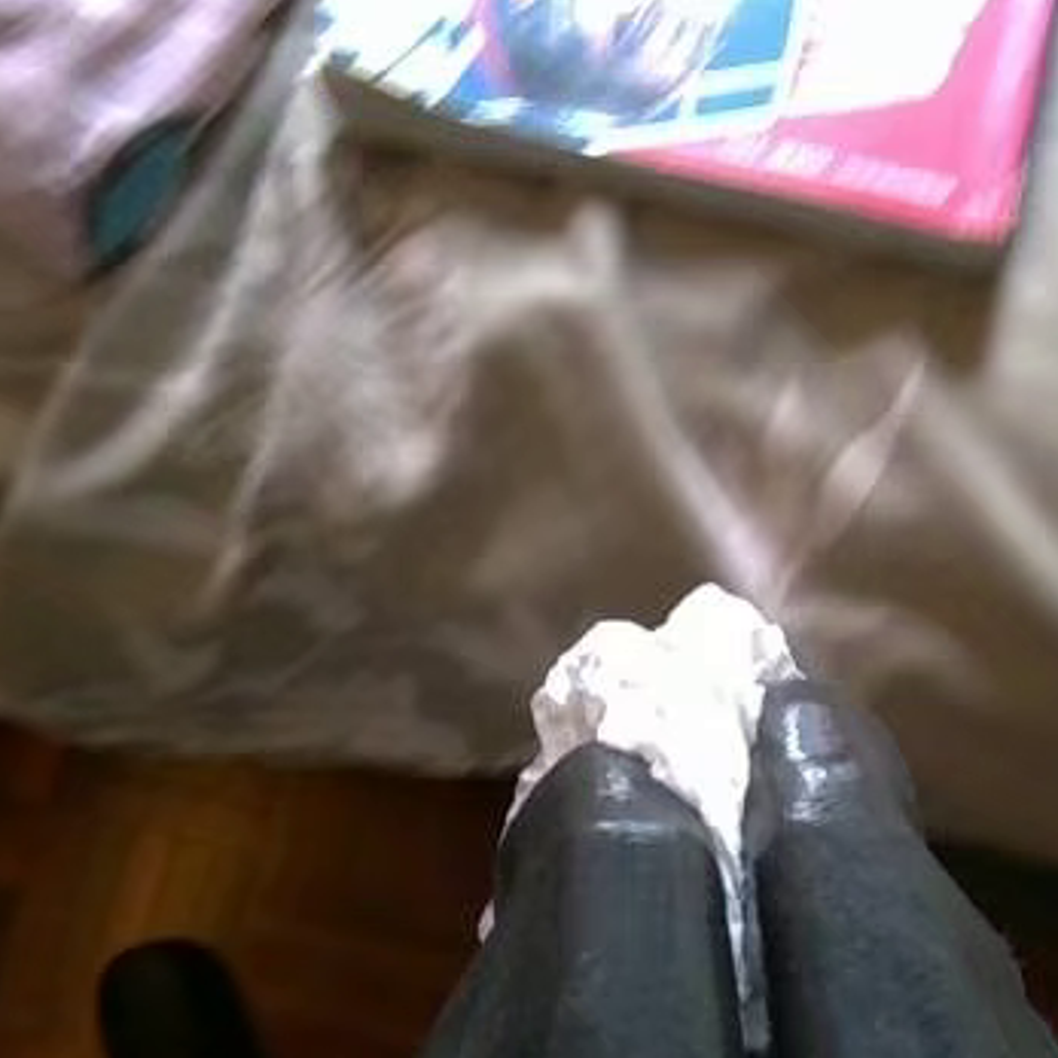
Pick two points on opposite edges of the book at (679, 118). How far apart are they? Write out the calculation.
Actual span ≈ 16.7 cm
Edges: (346, 118), (1032, 118)
Span in pixels = 1032 − 346 = 686 px
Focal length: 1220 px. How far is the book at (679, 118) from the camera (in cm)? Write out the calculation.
Depth = focal length × actual span ÷ span in pixels = 1220 × 16.7 ÷ 686 = 29.7 cm
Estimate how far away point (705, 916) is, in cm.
6.5
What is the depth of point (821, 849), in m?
0.070
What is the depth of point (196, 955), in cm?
74.0
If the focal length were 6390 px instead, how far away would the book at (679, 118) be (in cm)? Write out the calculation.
Depth = focal length × actual span ÷ span in pixels = 6390 × 16.7 ÷ 686 = 155.6 cm
